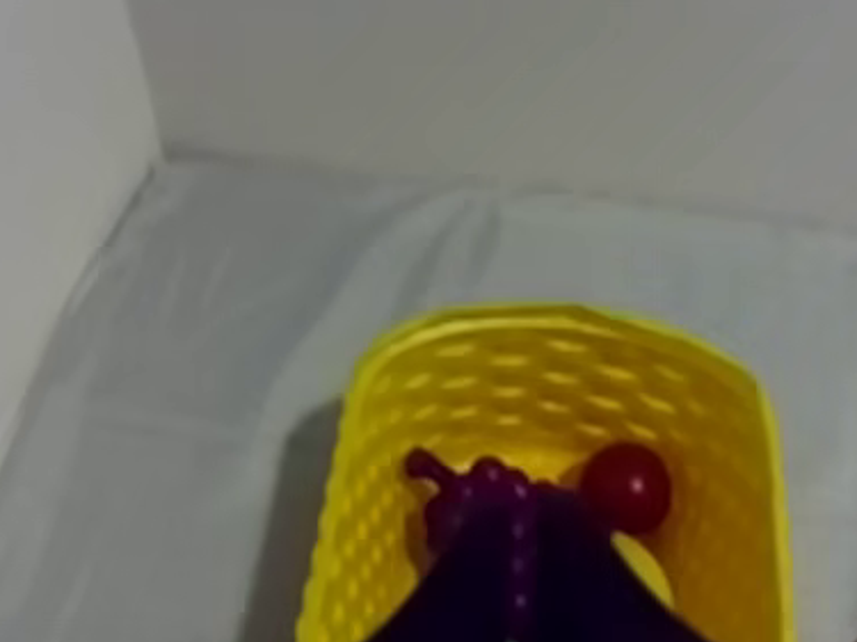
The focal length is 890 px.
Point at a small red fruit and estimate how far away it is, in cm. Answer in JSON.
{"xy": [625, 487], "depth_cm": 45.0}
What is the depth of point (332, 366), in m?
0.55
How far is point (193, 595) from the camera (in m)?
0.45
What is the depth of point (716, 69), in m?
0.57
